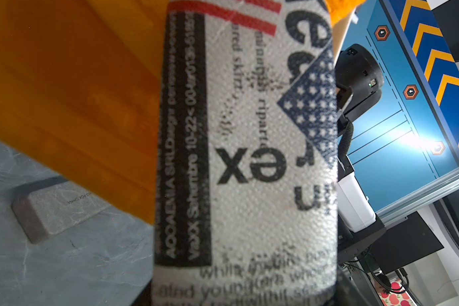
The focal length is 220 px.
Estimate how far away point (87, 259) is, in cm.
36.9
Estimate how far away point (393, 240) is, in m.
0.864
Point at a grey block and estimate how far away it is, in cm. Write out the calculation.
Location: (55, 207)
Edges: (52, 186), (70, 227)
Size in pixels = √((70 - 52)² + (227 - 186)²) = 45 px
True size ≈ 6.5 cm
Distance = focal length · true size / size in pixels = 220 · 6.5 / 45 = 31.8 cm
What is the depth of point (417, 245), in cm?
83.2
